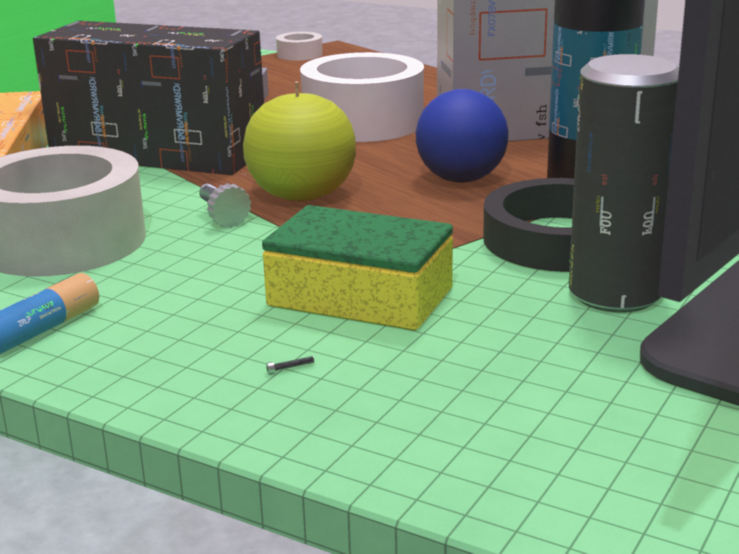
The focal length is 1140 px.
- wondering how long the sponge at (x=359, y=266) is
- About 10.9 cm.
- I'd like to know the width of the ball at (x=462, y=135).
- About 6.4 cm.
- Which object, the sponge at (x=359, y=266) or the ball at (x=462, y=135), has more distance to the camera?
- The ball.
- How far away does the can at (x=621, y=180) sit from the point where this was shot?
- About 59.7 cm.
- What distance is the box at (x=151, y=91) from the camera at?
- About 84.6 cm.
